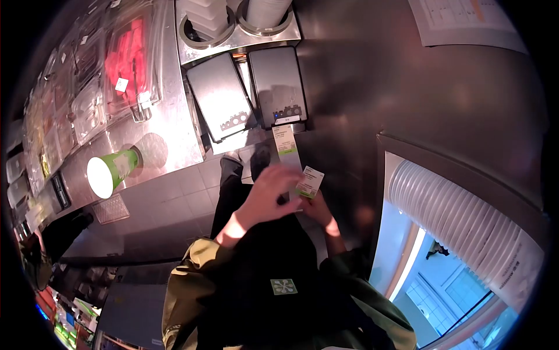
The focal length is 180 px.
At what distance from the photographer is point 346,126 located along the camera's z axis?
0.479 meters

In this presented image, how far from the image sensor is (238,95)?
0.347m

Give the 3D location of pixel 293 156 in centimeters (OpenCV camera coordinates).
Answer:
(2.7, -4.5, 42.3)

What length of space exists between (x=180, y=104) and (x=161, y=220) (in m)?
1.273

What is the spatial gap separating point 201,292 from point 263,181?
0.230 meters

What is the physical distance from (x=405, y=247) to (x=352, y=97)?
1.329ft

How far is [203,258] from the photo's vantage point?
0.974ft

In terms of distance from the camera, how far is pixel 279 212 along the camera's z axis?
324mm

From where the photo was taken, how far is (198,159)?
0.397 meters

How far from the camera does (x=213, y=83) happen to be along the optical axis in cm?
32.5

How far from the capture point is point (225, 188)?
77.8 centimetres

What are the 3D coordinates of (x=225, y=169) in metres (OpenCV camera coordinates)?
(-0.308, -0.036, 0.954)

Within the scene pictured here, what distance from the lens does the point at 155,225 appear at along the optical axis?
3.936 feet

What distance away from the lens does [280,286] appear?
0.227m

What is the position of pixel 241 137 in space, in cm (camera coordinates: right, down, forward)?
(-13.0, -12.3, 56.5)

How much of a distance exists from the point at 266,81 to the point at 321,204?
297 millimetres

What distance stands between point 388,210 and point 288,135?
27.9 centimetres
